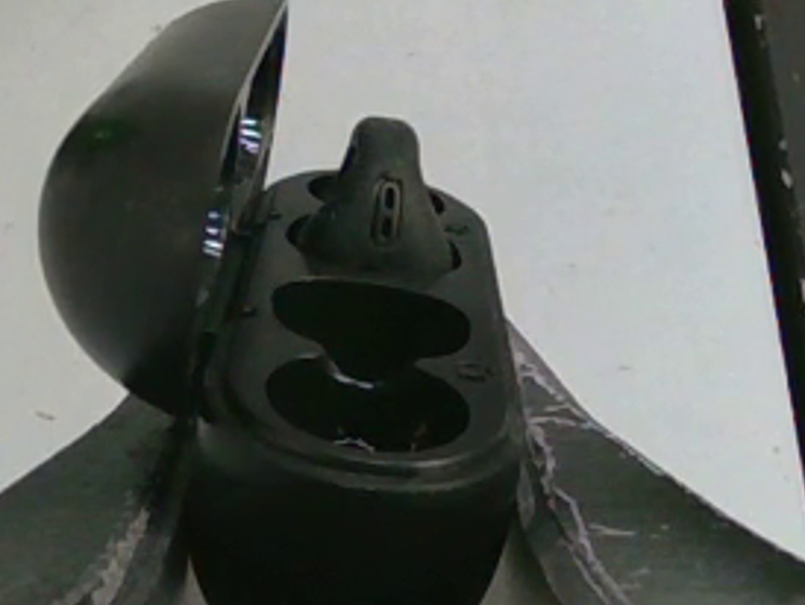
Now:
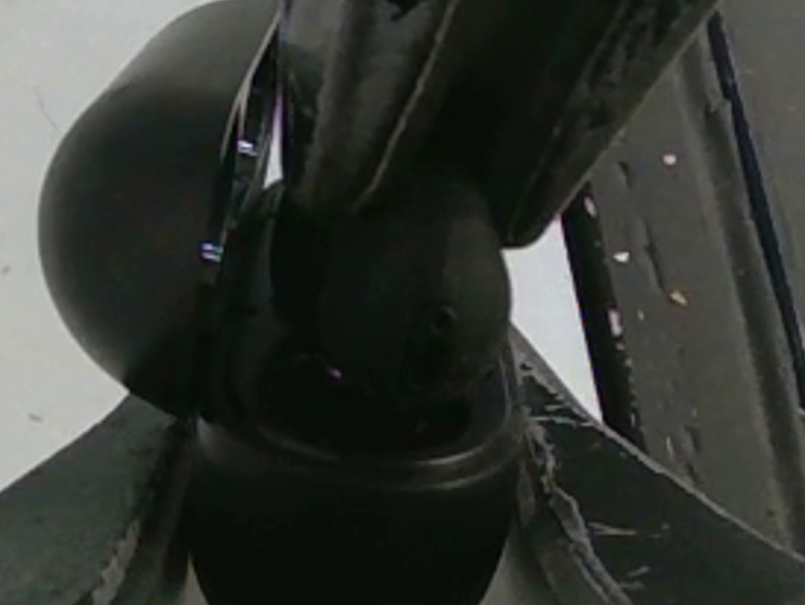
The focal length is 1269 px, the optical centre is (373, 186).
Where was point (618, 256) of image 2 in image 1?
out of view
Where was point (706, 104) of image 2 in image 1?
out of view
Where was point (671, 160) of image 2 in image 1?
out of view
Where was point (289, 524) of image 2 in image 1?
on the gripper
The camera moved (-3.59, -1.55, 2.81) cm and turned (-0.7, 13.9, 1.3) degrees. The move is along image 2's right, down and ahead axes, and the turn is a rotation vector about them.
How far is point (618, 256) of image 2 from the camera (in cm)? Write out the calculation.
Same point in image 1: out of view, so can't triangulate
Depth by eye ≈ 38.4 cm
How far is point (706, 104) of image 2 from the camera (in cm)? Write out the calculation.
Same point in image 1: out of view, so can't triangulate
Depth by eye ≈ 41.0 cm
